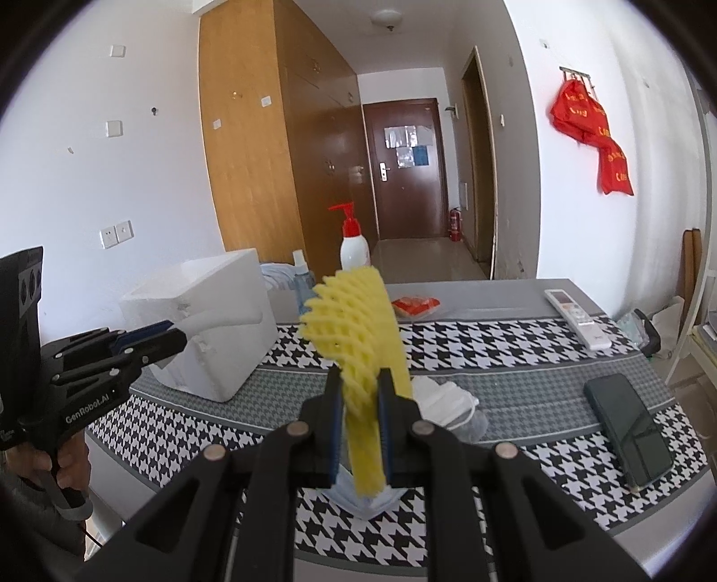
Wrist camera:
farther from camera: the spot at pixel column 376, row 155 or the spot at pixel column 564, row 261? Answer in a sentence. The more distant is the spot at pixel column 376, row 155.
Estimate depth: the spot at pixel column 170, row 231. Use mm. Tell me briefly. About 1151 mm from the camera.
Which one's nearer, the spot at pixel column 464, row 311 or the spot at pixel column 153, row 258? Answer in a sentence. The spot at pixel column 464, row 311 is closer.
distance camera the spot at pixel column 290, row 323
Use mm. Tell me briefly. Estimated at 493 mm.
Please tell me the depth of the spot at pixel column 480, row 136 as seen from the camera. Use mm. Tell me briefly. Close to 2061 mm.
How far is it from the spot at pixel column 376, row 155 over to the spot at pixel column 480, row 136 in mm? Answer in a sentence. It's about 1631 mm.
